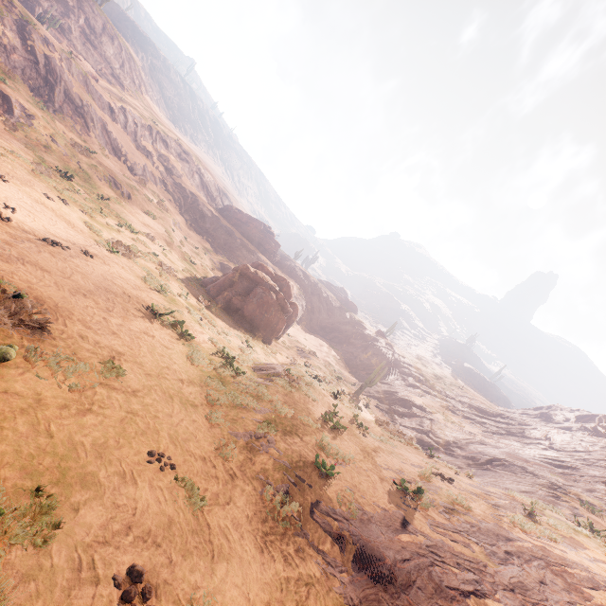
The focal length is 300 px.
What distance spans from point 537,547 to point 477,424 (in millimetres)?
35587

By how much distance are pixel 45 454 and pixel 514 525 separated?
11.5 meters

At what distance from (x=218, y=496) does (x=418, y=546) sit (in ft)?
15.6

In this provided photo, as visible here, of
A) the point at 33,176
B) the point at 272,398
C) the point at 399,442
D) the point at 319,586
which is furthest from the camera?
the point at 33,176

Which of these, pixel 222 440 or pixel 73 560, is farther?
pixel 222 440

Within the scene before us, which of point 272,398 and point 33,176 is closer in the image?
point 272,398

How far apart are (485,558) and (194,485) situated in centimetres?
697

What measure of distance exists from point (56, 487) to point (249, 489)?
3686 millimetres

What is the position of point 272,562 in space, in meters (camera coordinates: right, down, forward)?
(-0.54, 4.59, 5.36)

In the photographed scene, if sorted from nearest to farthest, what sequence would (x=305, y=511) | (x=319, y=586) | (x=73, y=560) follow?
1. (x=73, y=560)
2. (x=319, y=586)
3. (x=305, y=511)

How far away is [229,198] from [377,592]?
219ft

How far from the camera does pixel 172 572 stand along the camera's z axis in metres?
4.01

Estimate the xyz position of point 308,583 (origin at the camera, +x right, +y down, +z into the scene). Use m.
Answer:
(0.09, 5.02, 5.42)

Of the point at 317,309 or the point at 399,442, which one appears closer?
the point at 399,442

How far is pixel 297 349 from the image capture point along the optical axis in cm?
3541

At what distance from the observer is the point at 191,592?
398cm

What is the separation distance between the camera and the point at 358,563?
20.4ft

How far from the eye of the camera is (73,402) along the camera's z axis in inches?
199

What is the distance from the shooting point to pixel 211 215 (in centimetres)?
4791

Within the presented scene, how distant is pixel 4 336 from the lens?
5.11 m

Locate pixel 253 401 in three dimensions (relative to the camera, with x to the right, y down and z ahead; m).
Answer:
(-1.61, 3.17, 9.80)

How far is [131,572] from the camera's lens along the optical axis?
3613mm

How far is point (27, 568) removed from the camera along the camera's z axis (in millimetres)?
2988
